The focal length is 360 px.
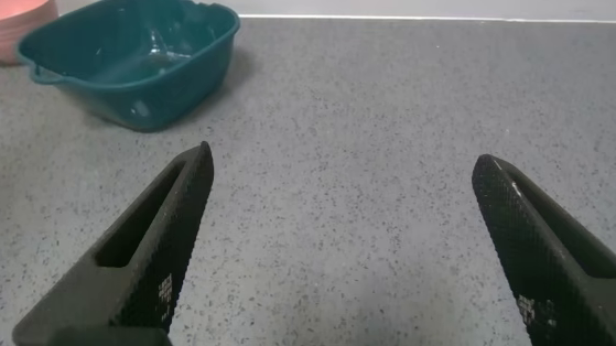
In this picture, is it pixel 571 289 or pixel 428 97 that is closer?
pixel 571 289

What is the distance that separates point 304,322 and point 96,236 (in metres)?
0.19

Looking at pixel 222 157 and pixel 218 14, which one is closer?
pixel 222 157

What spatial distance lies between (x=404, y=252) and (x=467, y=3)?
0.49 m

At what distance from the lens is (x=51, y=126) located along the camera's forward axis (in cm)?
41.7

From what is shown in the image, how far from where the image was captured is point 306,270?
0.28 meters

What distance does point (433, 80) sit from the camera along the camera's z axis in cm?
46.5

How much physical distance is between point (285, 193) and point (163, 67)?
294 mm

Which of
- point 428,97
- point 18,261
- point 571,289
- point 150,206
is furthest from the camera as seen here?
point 428,97

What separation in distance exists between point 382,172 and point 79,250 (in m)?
0.27

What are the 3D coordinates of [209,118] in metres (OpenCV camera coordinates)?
(-0.114, -0.063, 0.418)

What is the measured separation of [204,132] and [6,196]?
193 millimetres

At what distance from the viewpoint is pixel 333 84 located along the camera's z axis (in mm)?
464

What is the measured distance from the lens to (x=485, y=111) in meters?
0.42

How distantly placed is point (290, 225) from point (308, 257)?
35mm

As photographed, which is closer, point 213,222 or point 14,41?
point 213,222

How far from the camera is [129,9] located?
1.575 feet

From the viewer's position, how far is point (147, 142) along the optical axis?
390 millimetres

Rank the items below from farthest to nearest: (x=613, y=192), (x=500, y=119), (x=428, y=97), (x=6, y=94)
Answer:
(x=6, y=94)
(x=428, y=97)
(x=500, y=119)
(x=613, y=192)

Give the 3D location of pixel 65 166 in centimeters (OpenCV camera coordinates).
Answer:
(-24.7, -0.6, 36.5)

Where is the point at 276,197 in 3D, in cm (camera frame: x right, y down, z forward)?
(-2.9, 2.3, 32.9)

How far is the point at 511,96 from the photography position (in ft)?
1.43

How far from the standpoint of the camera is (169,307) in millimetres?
86
